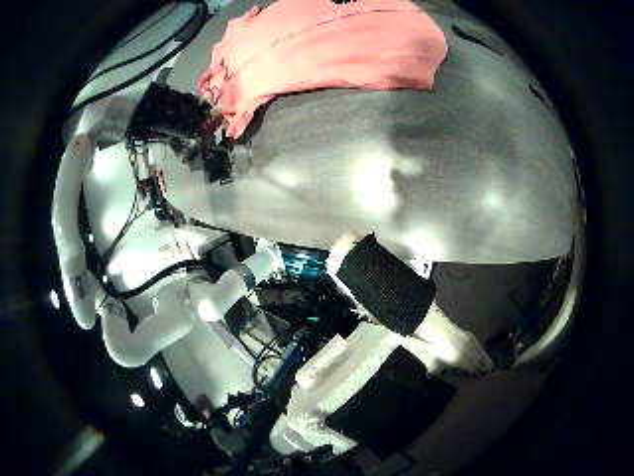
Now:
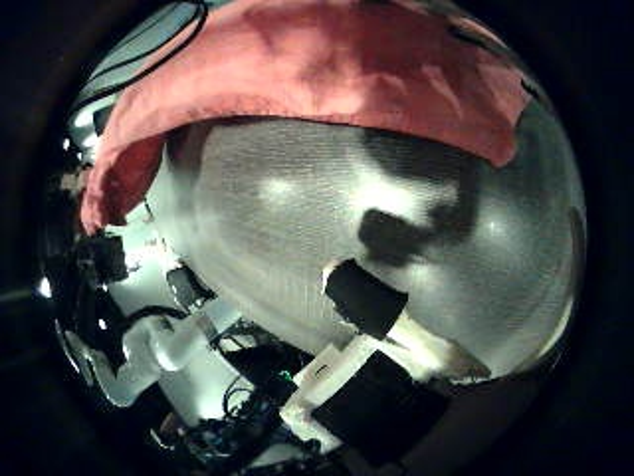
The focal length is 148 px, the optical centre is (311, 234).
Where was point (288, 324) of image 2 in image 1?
[328, 225]
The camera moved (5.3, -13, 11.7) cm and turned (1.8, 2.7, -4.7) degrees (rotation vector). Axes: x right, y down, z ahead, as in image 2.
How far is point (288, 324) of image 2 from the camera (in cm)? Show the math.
Match in image 1: (328, 225)
Lens distortion: too large to triangulate
Depth: about 18.3 cm
